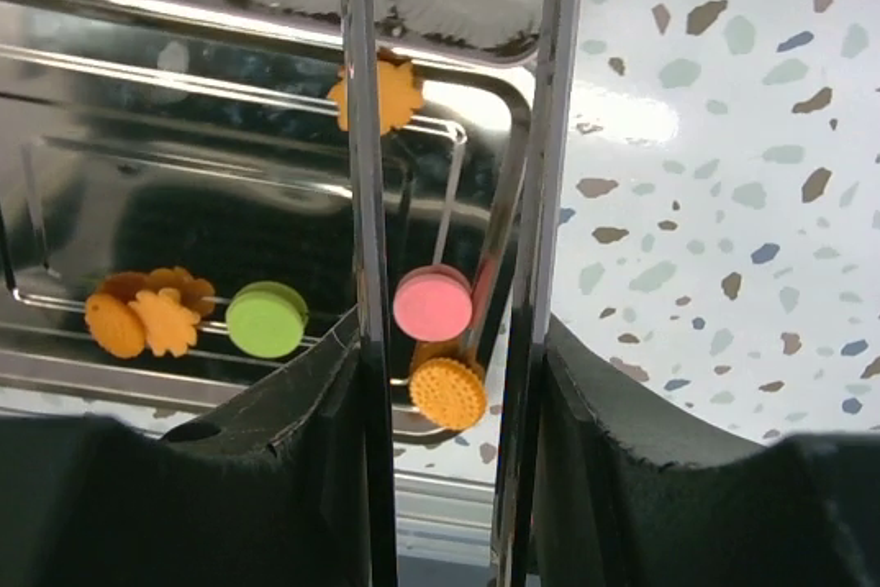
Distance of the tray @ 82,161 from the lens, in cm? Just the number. 32.8
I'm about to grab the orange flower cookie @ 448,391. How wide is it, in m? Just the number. 0.046
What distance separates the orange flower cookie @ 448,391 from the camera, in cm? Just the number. 38.4
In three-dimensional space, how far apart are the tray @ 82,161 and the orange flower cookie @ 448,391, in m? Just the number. 0.235
